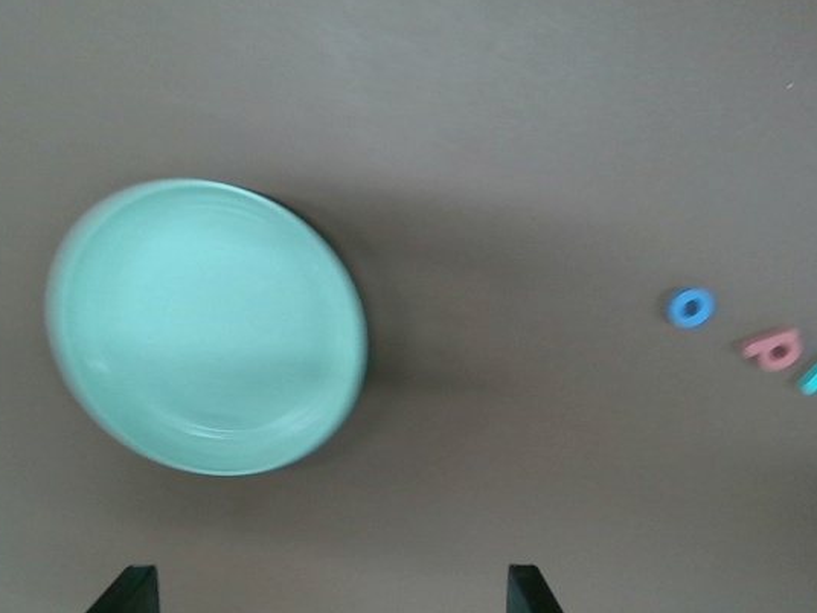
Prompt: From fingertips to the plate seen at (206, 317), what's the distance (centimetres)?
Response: 26.1 cm.

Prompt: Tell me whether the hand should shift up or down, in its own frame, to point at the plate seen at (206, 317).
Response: Up.

